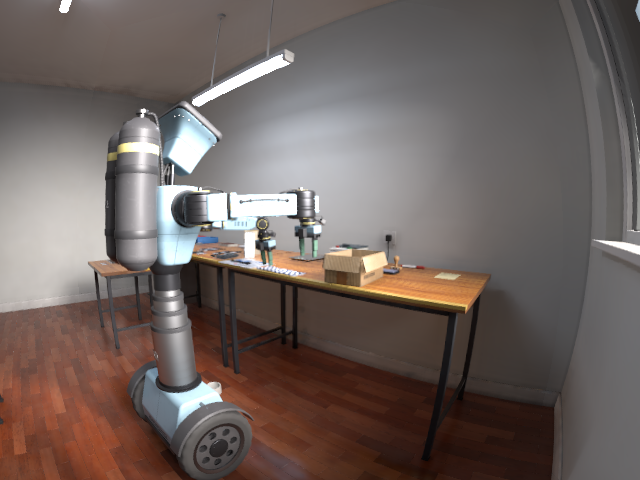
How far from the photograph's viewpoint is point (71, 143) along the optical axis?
2.69m

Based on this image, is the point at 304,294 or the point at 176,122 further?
the point at 304,294

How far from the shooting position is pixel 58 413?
41.29 inches

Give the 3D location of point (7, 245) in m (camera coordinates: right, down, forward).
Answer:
(-3.441, 0.061, 2.163)

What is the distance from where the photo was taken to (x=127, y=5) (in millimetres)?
1488

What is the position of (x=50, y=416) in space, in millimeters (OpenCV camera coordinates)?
(-1427, 935, 1000)

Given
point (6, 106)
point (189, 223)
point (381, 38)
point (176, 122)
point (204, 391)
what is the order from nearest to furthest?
1. point (189, 223)
2. point (176, 122)
3. point (204, 391)
4. point (381, 38)
5. point (6, 106)

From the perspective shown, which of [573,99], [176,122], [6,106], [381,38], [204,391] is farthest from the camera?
[6,106]

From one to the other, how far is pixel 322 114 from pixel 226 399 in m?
2.01

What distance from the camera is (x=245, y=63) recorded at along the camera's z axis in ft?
8.90

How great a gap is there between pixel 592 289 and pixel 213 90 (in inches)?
97.85

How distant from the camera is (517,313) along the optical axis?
1.42 meters

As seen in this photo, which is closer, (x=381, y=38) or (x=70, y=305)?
(x=381, y=38)

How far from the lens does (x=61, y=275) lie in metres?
2.72

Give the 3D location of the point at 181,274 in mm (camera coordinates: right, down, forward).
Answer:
(-1557, 388, 3230)

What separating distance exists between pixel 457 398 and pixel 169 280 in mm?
1623

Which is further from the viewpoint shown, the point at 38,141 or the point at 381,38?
the point at 38,141

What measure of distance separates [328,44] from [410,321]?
2.11 m

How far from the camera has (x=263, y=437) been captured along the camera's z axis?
1.24 m

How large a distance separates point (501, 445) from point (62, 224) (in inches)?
170.80

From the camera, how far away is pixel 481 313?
5.091 feet

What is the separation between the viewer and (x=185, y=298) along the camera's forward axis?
3.28 m

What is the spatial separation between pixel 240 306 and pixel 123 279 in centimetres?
181.0
